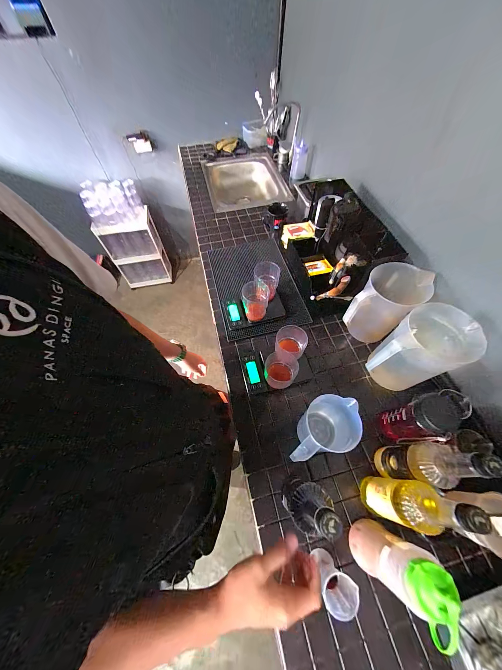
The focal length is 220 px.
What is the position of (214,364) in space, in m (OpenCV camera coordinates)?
(-0.268, 0.214, 1.628)

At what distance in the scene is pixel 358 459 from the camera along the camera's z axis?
21.92 inches

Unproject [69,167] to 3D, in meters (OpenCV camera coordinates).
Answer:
(-1.200, -1.103, 1.480)

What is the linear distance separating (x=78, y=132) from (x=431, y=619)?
2318 millimetres

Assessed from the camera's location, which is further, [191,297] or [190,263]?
[190,263]

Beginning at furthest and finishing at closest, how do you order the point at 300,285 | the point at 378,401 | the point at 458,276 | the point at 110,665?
the point at 458,276
the point at 300,285
the point at 378,401
the point at 110,665

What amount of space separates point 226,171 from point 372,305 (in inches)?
51.95

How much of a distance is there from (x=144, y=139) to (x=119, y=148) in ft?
0.663

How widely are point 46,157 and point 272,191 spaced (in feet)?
4.805

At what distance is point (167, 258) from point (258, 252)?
1.276m

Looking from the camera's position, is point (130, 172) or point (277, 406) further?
point (130, 172)

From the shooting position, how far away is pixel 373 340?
0.709 m

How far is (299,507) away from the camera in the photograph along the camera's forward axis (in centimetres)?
37.3

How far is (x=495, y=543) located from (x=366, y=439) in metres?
0.246

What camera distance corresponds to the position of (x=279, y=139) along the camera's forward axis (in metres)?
1.351

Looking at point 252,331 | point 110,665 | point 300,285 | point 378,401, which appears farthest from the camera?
point 300,285

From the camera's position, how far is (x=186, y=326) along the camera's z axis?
180.9 cm

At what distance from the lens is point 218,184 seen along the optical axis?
1383 mm

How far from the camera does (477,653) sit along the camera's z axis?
0.382 metres

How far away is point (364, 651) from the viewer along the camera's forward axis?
401 mm

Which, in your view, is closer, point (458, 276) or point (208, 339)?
point (458, 276)

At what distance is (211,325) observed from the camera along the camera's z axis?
5.690 ft

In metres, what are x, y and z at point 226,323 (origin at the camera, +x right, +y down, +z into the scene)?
(-0.083, -0.038, 0.754)
